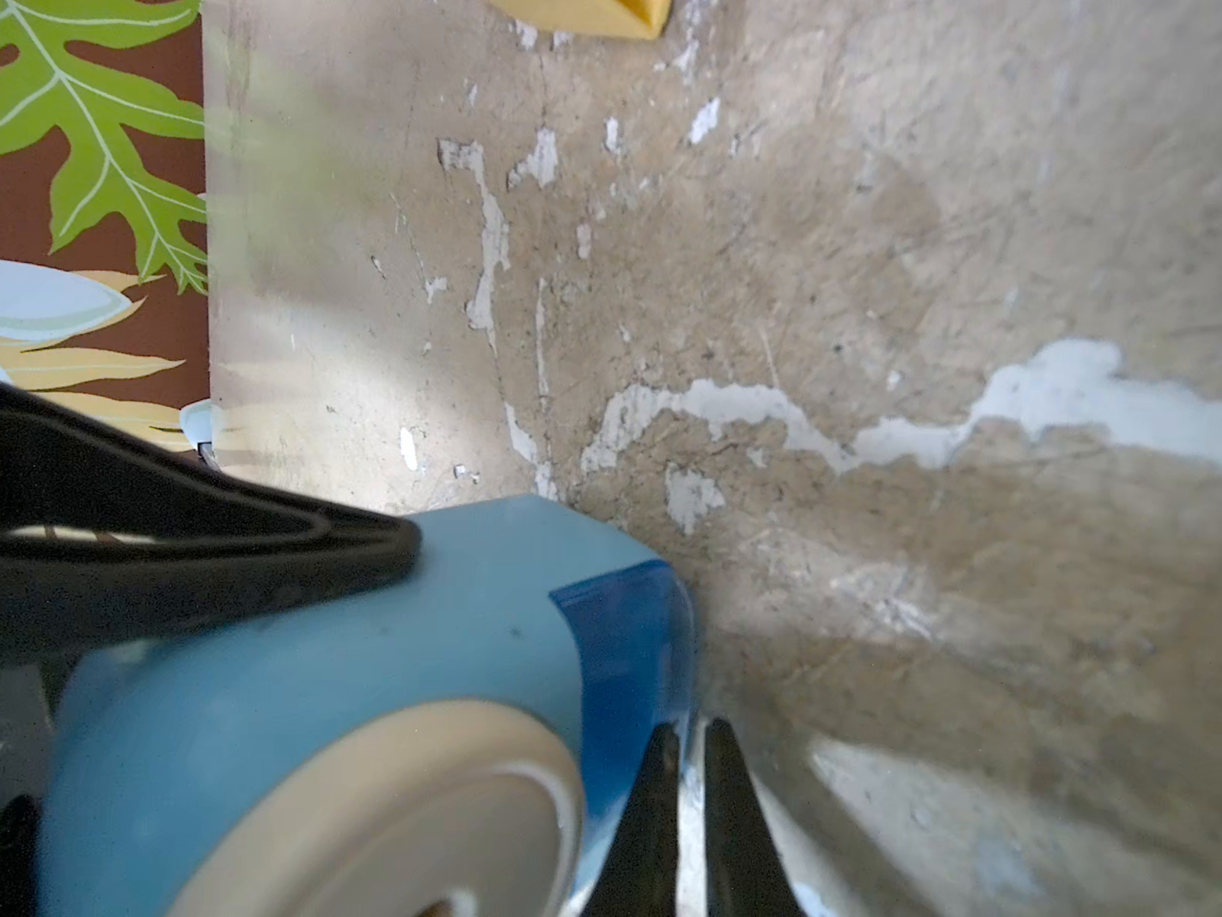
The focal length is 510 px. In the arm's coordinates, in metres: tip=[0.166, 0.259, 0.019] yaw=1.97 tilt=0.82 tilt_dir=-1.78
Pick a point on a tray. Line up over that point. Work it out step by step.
Tray: pixel (625, 627)
Spot straight below the gripper: (687, 750)
Offset right in the picture ≈ -0.007 m
Offset up in the picture ≈ 0.022 m
Picture right, in the arm's axes = (cos(yaw), sin(yaw)) = (cos(1.97), sin(1.97)) = (-0.389, 0.921)
Picture up, in the arm's axes = (-sin(yaw), cos(yaw)) = (-0.921, -0.389)
Move = offset right × picture right + offset up × picture up = -0.007 × (-0.389, 0.921) + 0.022 × (-0.921, -0.389) = (-0.018, -0.015) m
Target = tip + move = (0.166, 0.259) + (-0.018, -0.015) = (0.148, 0.244) m
Length of the move = √((-0.018)² + (-0.015)²) = 0.023 m
Lined up to begin with (within 0.02 m)? 0.023 ≥ 0.02, so no
